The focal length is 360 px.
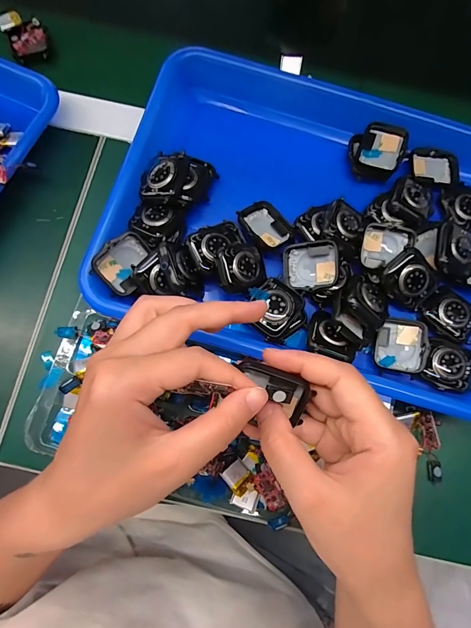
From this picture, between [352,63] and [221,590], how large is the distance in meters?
1.201

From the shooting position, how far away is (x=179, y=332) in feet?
0.592

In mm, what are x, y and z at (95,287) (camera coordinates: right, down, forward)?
(-103, -19, 260)

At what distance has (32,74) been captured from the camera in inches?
12.16

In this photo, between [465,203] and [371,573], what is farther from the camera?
[465,203]

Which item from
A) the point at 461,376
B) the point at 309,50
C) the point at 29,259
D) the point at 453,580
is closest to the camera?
the point at 461,376

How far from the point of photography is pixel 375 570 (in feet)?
0.530

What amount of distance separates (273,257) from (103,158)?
0.191 m

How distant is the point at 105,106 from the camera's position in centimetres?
35.4

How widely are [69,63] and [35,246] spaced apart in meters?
0.232

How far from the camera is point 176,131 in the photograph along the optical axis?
307 millimetres

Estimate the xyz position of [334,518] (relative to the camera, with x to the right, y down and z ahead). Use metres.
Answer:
(0.046, 0.096, 0.163)

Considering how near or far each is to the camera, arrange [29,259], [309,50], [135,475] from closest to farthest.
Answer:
[135,475]
[29,259]
[309,50]

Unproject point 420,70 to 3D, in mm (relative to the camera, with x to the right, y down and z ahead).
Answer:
(529, -695, 1069)

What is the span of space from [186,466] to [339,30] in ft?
3.773

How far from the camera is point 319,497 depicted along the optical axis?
16.6 centimetres

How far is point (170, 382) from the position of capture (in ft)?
0.527

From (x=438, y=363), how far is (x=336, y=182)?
17.4cm

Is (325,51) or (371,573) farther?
(325,51)

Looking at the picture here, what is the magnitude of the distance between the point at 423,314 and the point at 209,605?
26.9 centimetres

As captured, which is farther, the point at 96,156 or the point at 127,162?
the point at 96,156

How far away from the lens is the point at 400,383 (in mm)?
273

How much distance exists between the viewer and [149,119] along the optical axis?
0.965 ft
